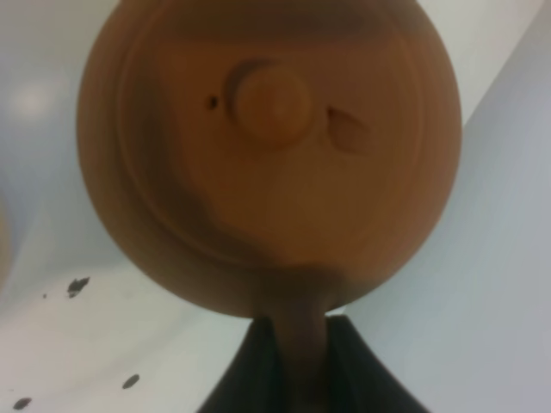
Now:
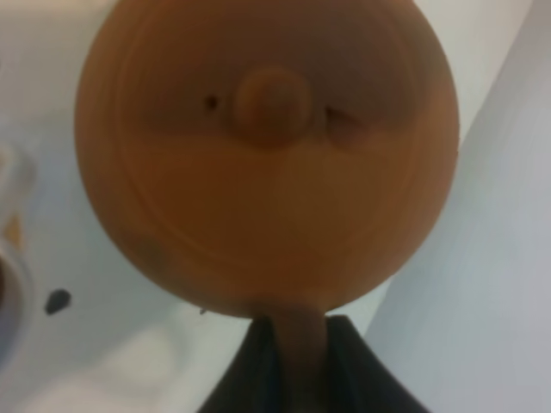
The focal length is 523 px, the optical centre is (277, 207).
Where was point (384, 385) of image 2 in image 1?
on the gripper
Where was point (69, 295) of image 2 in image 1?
out of view
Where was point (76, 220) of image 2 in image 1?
out of view
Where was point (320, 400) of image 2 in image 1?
on the gripper
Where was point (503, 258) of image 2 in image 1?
out of view
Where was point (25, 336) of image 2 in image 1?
out of view
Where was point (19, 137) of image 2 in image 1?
out of view
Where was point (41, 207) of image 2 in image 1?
out of view
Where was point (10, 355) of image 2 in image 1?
out of view
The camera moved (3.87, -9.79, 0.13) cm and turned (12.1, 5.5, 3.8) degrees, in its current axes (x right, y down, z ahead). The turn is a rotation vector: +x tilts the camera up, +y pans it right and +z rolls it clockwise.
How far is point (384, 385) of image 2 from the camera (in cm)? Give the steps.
Match in image 1: it moves with the camera, so can't triangulate
Depth ≈ 8.1 cm
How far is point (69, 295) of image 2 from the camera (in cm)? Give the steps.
Match in image 1: out of view, so can't triangulate
Depth ≈ 19.6 cm
